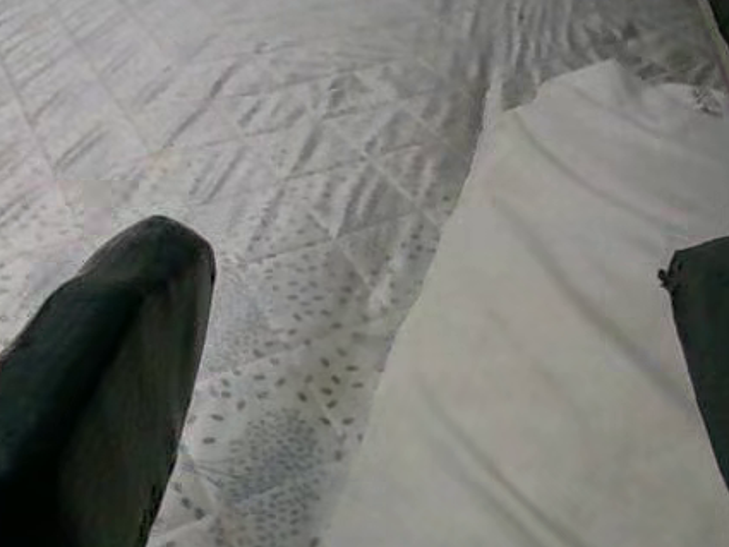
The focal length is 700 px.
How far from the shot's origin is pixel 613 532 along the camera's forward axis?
11.16 inches

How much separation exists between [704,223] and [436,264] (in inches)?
6.59

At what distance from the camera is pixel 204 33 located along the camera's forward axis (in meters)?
0.935

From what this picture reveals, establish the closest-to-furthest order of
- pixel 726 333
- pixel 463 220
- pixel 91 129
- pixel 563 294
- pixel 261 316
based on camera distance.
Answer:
pixel 726 333 → pixel 563 294 → pixel 463 220 → pixel 261 316 → pixel 91 129

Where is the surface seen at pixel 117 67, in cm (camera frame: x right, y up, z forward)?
(-30.5, 25.5, 85.8)

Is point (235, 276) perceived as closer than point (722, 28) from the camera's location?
Yes

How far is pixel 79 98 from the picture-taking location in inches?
31.70

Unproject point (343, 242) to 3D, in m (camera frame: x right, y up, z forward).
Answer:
(-0.018, 0.028, 0.630)

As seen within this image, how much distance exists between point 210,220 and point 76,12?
52.6 centimetres

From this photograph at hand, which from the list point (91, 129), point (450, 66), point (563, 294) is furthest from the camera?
point (450, 66)

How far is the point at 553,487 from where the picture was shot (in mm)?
302

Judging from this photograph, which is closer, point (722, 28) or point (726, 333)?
point (726, 333)

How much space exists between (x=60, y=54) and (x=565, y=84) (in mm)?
639

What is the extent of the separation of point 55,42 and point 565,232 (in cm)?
77.2

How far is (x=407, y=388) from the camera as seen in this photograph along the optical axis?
1.257 ft

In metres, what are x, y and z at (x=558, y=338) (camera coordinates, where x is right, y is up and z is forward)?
(0.099, -0.033, 0.353)

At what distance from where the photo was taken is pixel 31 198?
0.669m

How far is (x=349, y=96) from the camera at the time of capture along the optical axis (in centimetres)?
81.7

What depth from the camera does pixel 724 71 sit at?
2.856 ft

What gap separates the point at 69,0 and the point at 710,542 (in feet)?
3.444

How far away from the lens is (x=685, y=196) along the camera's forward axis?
0.424m

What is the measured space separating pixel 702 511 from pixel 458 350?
0.138m
